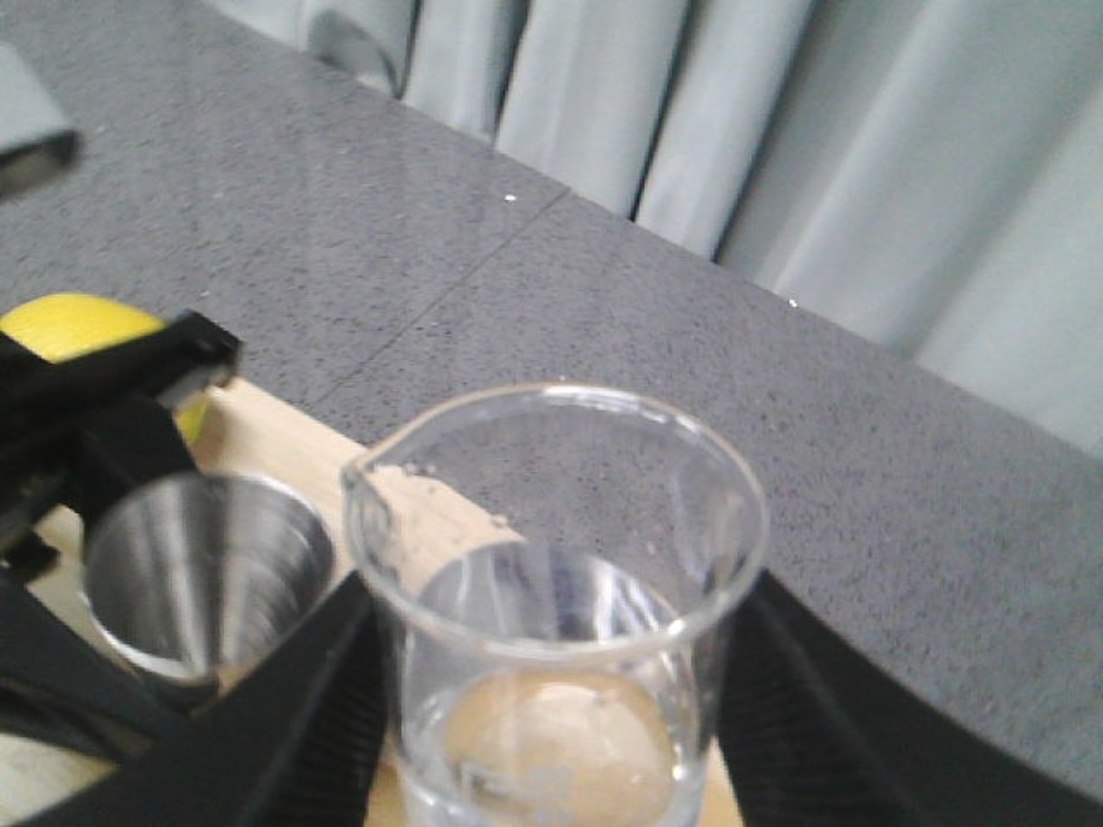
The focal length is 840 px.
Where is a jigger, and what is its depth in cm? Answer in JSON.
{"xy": [204, 564], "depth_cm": 17.6}
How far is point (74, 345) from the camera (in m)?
0.31
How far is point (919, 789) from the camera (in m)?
0.07
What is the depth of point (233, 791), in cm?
6.6
